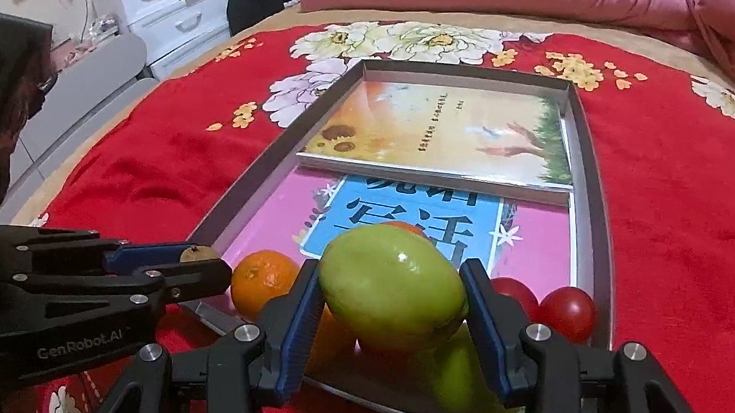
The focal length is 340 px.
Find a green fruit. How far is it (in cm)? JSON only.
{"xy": [387, 282], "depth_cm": 9.4}
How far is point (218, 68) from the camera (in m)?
0.469
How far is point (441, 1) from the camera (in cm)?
61.4
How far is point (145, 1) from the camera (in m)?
0.933
